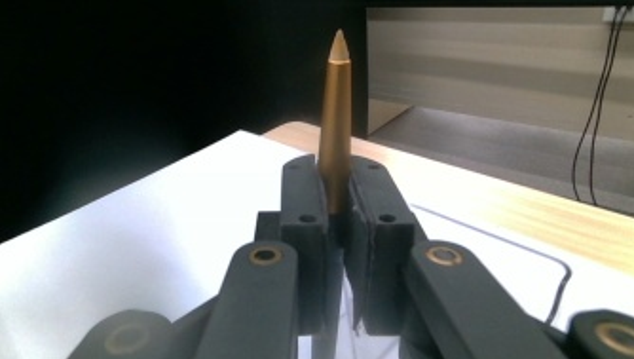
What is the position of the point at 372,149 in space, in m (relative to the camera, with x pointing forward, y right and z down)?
(0.553, 0.074, -0.041)

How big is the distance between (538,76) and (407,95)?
1.617 feet

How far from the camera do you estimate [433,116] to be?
6.903ft

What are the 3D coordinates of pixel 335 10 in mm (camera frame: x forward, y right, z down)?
(1296, 56, -539)

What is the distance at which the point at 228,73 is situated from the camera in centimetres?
140.1

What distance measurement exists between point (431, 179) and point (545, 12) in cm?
103.2

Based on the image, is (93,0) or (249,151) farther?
(93,0)

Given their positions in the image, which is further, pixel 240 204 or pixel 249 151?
pixel 249 151

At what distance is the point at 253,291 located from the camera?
2.36 inches

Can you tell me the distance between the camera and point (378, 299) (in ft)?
0.27

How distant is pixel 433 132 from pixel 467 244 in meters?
1.70

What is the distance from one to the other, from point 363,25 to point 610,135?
0.81 metres

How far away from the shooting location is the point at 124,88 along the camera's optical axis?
112.9cm

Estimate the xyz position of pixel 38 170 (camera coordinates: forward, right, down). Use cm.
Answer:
(100.6, -71.0, -2.4)

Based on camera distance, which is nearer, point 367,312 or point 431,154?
point 367,312

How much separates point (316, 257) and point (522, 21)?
1425mm

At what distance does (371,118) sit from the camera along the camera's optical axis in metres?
2.02

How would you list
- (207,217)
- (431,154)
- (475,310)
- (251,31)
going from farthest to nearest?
(431,154)
(251,31)
(207,217)
(475,310)

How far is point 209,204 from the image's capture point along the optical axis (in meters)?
0.45

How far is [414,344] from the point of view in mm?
76

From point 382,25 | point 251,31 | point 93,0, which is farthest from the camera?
point 382,25

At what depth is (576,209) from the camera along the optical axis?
397 millimetres

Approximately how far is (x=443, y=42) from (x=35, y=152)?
1.32 m
